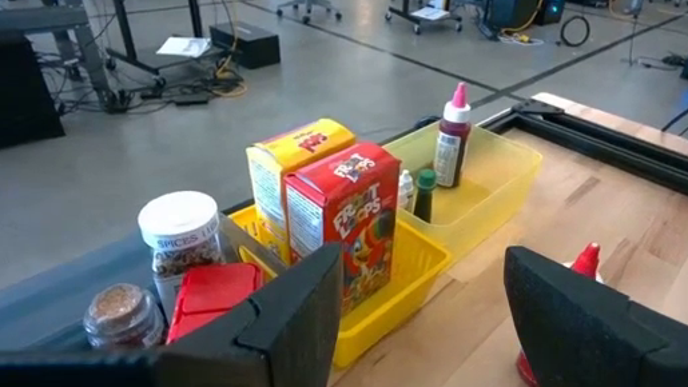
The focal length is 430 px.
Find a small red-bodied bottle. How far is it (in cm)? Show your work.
Pixel: (454, 127)
Opposite edges: (445, 185), (461, 83)
Size in the image = sqrt((461 - 445)^2 + (185 - 83)^2) = 103 px
Physical size ≈ 11.6 cm
Distance from the camera = focal length * physical size / size in the image = 430 * 11.6 / 103 = 48.4 cm
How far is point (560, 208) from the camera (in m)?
0.48
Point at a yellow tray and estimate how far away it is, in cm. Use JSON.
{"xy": [422, 258], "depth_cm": 34.1}
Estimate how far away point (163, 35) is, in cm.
342.6
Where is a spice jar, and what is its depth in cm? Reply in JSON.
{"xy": [122, 322], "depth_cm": 25.3}
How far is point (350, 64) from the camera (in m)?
3.35
